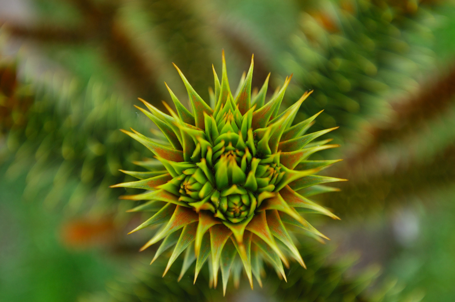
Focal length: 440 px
In three-dimensional space, how far apart are the spiral leaf arrangement at <230, 179> and the triangular leaf at <195, 102> (cm)?
Answer:
3
Depth estimate for the triangular leaf at <195, 102>, please. Report lengths in cm.
Answer:
17
Judging from the image, how far is the point at <260, 174> from the point at <202, 183> (cm)?
Answer:
2
